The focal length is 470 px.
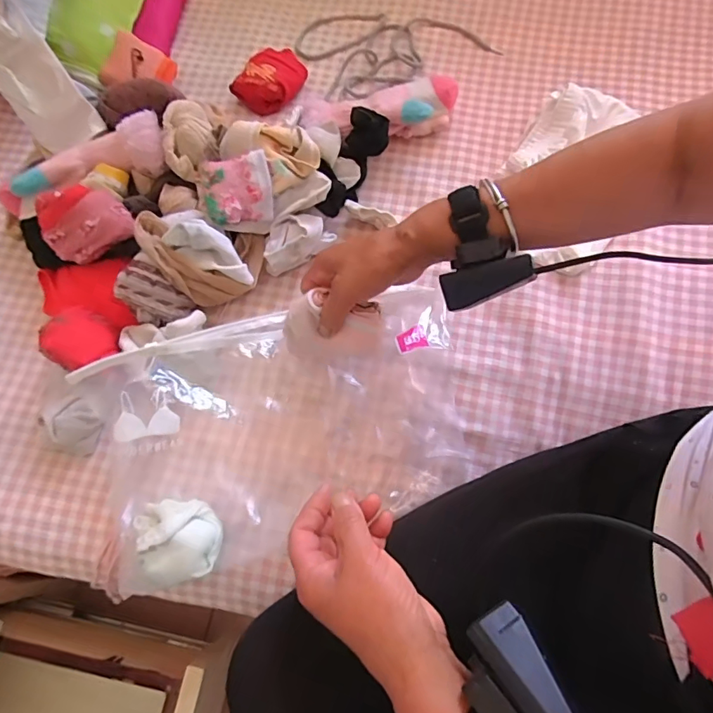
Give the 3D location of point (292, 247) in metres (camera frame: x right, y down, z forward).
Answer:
(-0.068, -0.115, 0.498)

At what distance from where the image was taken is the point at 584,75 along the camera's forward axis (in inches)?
37.48

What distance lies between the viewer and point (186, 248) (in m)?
0.464

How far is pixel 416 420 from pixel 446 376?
2.26 inches

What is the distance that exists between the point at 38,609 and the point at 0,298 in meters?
0.393

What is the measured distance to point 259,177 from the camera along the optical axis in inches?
18.87

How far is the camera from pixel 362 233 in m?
0.567

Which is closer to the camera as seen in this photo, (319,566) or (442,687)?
(442,687)

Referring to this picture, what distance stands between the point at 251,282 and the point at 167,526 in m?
0.249

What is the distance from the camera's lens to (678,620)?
0.822 feet

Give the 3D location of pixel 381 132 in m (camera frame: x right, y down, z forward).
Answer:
(0.029, -0.258, 0.543)

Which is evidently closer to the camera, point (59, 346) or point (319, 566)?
point (319, 566)

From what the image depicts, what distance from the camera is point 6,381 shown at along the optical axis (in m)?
0.509

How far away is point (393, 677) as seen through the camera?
0.263 metres

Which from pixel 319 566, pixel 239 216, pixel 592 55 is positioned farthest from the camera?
pixel 592 55

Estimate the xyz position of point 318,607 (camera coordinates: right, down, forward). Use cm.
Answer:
(-2.4, 15.7, 29.6)

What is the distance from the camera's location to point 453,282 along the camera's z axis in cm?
36.5

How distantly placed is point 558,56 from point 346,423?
2.908 feet

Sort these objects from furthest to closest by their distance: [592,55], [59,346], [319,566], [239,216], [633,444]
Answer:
[592,55] → [239,216] → [59,346] → [633,444] → [319,566]

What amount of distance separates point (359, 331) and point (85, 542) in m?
0.336

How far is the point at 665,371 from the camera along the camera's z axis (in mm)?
506

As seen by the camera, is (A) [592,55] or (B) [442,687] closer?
(B) [442,687]

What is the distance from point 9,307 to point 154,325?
0.614 ft
